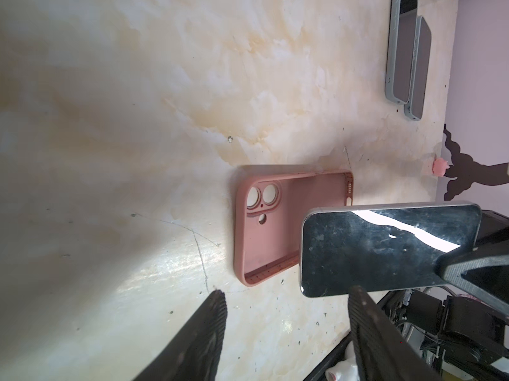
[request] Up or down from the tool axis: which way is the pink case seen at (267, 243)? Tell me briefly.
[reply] Go down.
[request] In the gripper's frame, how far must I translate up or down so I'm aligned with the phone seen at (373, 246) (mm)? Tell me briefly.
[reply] The gripper should go 28 millimetres down.
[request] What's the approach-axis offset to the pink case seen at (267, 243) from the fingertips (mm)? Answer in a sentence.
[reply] Along the gripper's pointing direction, the pink case seen at (267, 243) lies ahead of the fingertips by 70 millimetres.
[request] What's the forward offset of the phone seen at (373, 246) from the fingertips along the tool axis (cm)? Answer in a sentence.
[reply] Along the tool axis, the phone seen at (373, 246) sits beyond the tool tip by 6 centimetres.
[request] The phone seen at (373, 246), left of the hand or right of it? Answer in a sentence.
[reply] For alignment with the phone seen at (373, 246), the direction of travel is right.
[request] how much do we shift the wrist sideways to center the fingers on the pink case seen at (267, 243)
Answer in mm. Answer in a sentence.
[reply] To be in line with the pink case seen at (267, 243), the fingertips should slide 14 millimetres to the left.
